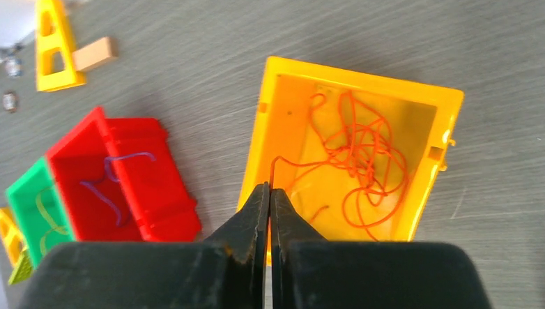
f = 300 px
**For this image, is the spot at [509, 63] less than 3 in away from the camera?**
No.

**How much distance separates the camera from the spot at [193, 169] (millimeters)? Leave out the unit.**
350

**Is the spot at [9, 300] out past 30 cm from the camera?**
Yes.

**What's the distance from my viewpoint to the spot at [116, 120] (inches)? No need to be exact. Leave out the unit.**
12

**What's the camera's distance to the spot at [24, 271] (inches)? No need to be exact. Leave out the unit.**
22

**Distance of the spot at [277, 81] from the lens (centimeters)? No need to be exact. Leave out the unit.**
20

